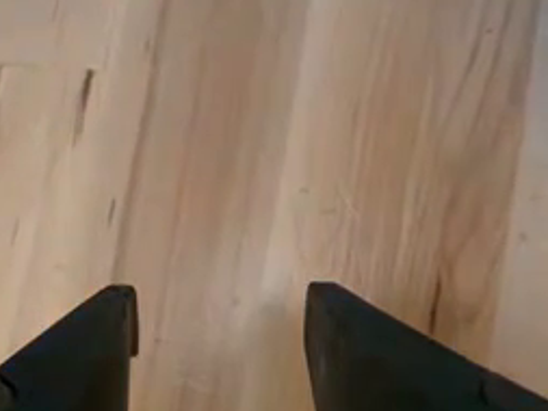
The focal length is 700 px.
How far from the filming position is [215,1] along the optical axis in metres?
0.16

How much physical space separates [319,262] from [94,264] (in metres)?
0.05

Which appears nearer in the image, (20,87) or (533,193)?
(533,193)

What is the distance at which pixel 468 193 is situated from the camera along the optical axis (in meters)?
0.14

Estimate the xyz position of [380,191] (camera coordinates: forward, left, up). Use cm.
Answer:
(14.9, -2.1, 0.3)

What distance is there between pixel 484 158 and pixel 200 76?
63 mm

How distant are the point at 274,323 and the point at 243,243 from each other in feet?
0.06

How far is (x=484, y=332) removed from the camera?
0.14 meters

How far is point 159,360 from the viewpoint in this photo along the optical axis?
6.04 inches

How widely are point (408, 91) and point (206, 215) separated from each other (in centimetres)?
5.0

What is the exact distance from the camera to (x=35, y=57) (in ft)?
0.57

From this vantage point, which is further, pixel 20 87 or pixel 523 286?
pixel 20 87

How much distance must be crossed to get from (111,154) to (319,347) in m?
0.09

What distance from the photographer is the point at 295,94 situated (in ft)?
0.51

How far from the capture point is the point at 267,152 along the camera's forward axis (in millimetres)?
155

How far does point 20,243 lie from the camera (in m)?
0.17

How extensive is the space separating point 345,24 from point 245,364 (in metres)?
0.08

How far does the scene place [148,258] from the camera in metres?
0.16

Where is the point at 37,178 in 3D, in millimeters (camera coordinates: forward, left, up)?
(168, 59, 7)

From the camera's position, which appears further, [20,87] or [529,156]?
[20,87]

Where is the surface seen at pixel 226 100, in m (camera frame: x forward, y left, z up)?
(0.159, 0.011, 0.024)
